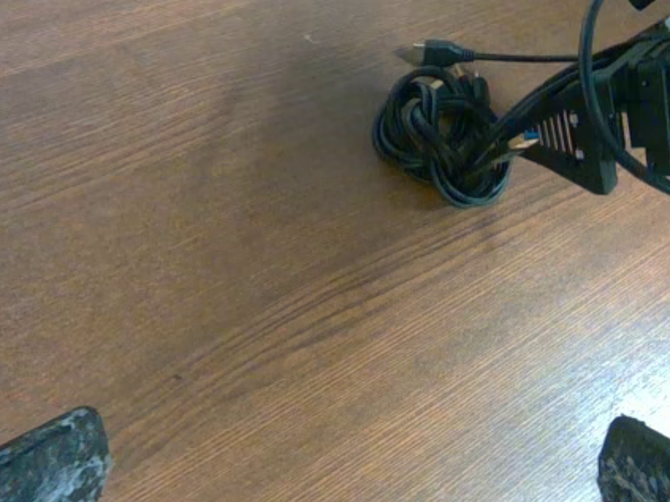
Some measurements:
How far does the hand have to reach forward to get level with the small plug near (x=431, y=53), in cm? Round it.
39
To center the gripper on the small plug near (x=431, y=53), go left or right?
right
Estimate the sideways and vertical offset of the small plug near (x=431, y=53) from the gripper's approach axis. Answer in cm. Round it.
right 6 / up 4
